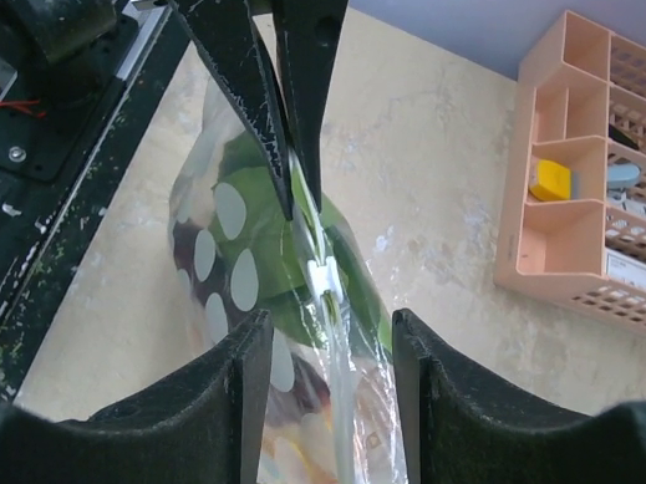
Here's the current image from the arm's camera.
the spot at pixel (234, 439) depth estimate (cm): 8.8
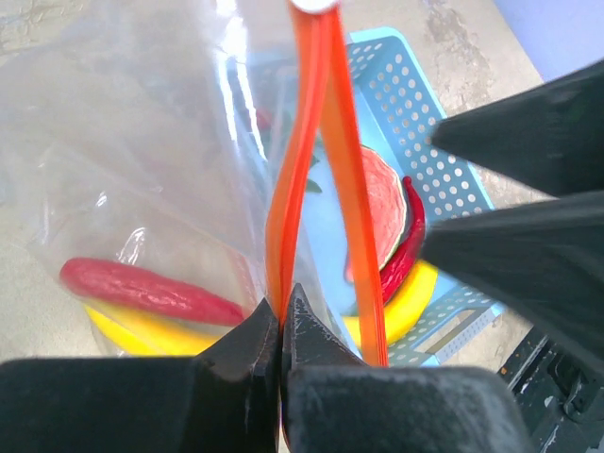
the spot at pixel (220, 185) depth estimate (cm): 34.8
